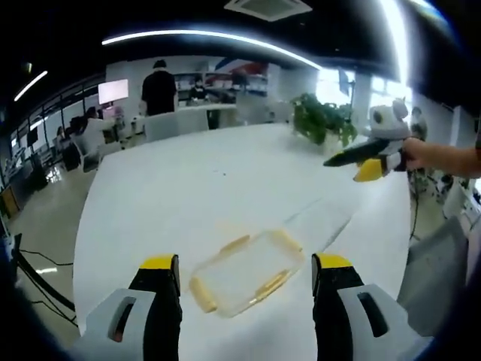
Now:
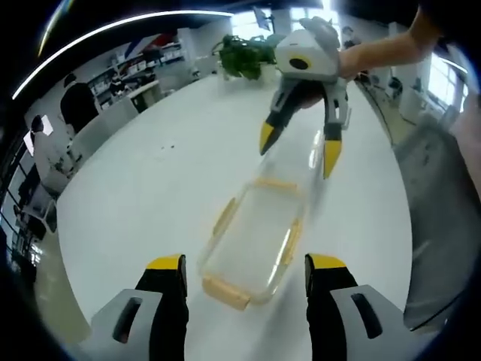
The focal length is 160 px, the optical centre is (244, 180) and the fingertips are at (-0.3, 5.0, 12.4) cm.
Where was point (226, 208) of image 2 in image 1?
[238, 240]
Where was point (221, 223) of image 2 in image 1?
[229, 248]
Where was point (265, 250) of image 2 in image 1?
[248, 281]
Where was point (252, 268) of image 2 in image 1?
[232, 288]
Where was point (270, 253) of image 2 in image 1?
[250, 284]
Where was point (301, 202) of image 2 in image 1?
[296, 263]
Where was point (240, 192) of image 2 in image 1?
[256, 233]
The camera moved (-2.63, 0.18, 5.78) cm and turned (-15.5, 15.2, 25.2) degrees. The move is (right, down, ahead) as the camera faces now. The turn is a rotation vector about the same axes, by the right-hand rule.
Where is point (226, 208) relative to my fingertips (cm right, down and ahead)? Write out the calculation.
In image 1: (238, 240)
Lens distortion: too large to triangulate
Depth by eye ≈ 21.0 cm
Right of the camera = (x - centre x) · depth / focal length = (226 - 244) · 21.0 / 160 = -2.4 cm
Down from the camera = (y - centre y) · depth / focal length = (208 - 180) · 21.0 / 160 = 3.7 cm
From the fingertips = (right, down, depth) - fingertips = (-2.4, 3.7, 21.0) - (-0.3, 5.0, 12.4) = (-2.1, -1.3, 8.6) cm
Would closing now pinch that exact spot? no
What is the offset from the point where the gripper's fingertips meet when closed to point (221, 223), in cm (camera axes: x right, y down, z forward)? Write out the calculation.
In image 1: (229, 248)
Lens distortion: too large to triangulate
Depth by eye ≈ 20.8 cm
Right of the camera ≈ -3.2 cm
Down from the camera ≈ 5.8 cm
From the fingertips = (right, down, depth) - fingertips = (-3.2, 5.8, 20.8) - (-0.3, 5.0, 12.4) = (-2.9, 0.8, 8.4) cm
Would closing now pinch that exact spot? no
